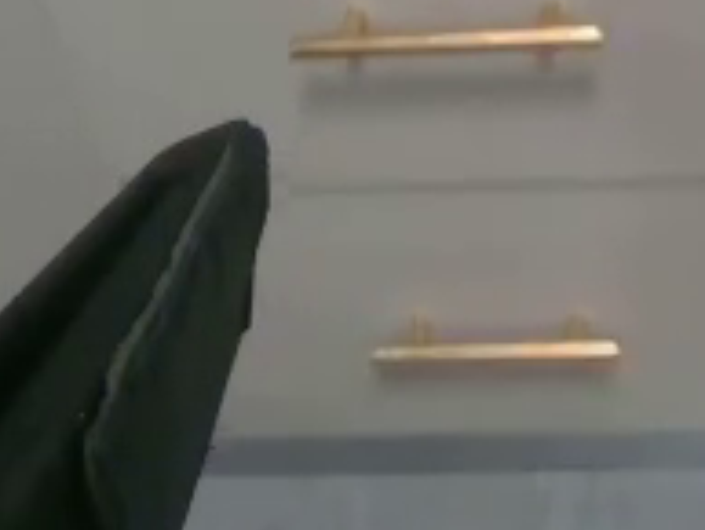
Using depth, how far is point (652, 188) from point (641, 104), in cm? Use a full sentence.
A straight line from point (652, 188) to point (641, 104) would be 6.1 centimetres long.

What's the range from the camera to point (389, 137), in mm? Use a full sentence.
Measured from the camera, point (389, 137) is 660 millimetres away.

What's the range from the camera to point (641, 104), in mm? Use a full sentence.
Point (641, 104) has a depth from the camera of 614 millimetres.

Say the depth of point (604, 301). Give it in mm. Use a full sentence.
In this image, the depth of point (604, 301) is roughly 724 millimetres.

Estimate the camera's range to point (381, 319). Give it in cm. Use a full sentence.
In this image, the depth of point (381, 319) is roughly 77.2 centimetres.

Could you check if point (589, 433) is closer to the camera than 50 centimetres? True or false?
false

